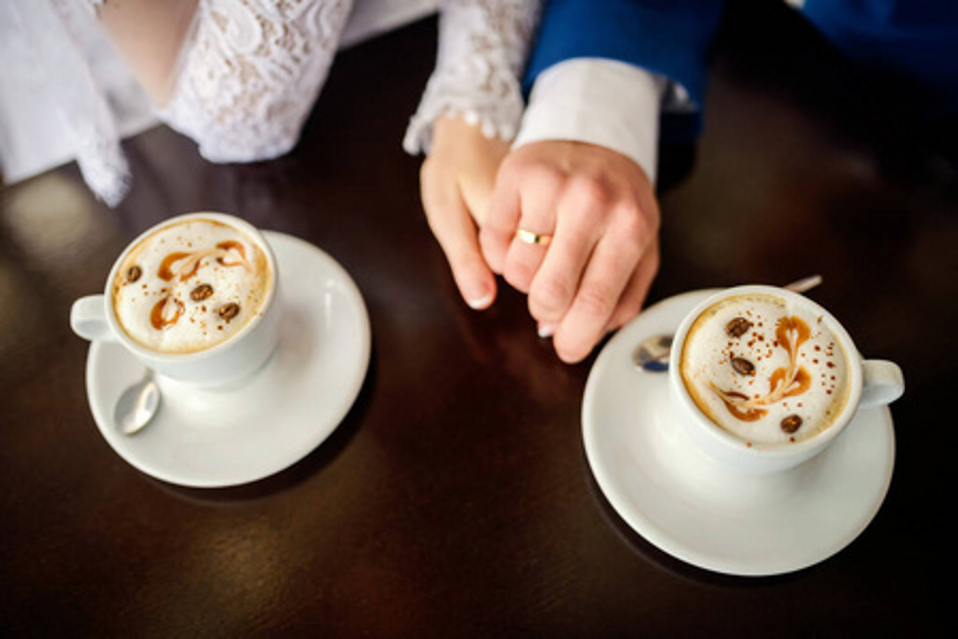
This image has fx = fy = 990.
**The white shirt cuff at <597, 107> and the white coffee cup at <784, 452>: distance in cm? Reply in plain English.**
Estimated: 25.2 cm.

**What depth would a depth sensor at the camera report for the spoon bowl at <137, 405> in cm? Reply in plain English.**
Looks like 53.2 cm.

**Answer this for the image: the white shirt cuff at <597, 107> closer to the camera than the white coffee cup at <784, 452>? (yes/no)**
No

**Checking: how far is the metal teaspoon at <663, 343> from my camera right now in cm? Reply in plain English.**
I'd estimate 53.9 cm.

